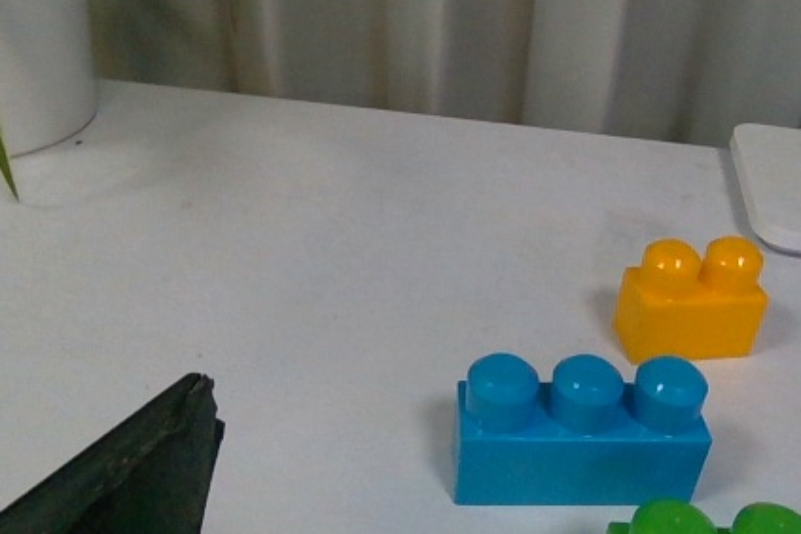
What tool-frame translation puts the tip on the blue brick at pixel (586, 436) (inches)? 1.6 to the right; 5.1 down; 5.2 forward
